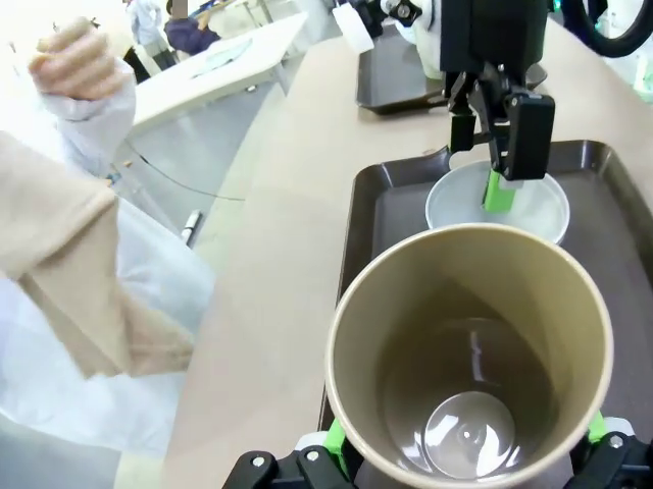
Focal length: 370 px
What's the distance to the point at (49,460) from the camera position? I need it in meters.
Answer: The camera is 1.217m from the point at (49,460).
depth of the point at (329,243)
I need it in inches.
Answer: It's 13.9in away.
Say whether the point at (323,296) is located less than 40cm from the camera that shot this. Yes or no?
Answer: Yes.
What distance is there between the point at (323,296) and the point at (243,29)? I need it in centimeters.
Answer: ~411.0cm
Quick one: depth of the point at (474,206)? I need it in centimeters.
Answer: Around 29.3cm.
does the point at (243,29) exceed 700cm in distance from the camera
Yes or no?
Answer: No.
